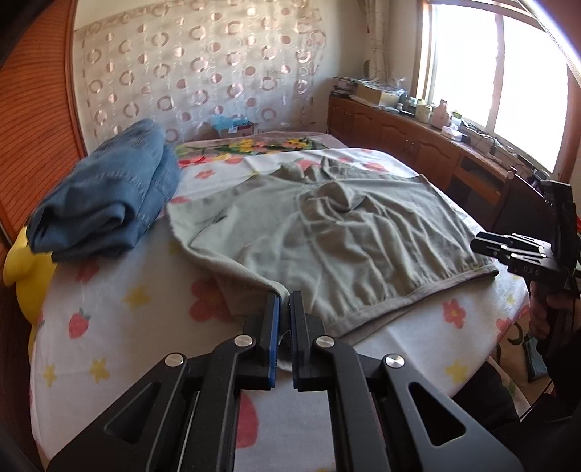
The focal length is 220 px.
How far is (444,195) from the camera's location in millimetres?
355

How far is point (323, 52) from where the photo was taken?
1553 mm

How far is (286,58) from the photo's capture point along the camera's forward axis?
1503 millimetres

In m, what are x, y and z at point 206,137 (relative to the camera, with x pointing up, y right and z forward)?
(0.977, -0.716, 1.797)

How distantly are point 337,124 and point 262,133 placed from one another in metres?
1.007

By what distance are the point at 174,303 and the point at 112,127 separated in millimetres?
2150

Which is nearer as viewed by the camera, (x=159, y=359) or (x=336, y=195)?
(x=159, y=359)

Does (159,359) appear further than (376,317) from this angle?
No

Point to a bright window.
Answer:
(498, 80)

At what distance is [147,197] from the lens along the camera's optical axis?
23.7 cm

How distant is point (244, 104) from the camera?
1727 millimetres

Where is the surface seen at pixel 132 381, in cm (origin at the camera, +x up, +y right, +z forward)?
(-10.6, -11.9, 12.0)

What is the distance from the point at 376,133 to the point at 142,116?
6.515 feet

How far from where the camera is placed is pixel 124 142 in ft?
0.799

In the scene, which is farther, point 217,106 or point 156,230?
point 217,106

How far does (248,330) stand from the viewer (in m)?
0.085

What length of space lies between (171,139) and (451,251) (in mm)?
2136

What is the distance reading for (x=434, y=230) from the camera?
0.259 m
